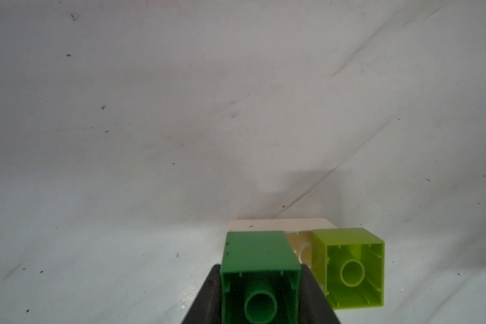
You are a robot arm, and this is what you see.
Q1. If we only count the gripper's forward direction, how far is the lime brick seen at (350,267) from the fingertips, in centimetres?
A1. 1 cm

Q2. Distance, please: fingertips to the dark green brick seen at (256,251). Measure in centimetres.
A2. 1 cm

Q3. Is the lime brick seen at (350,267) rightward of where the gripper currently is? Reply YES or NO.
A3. YES

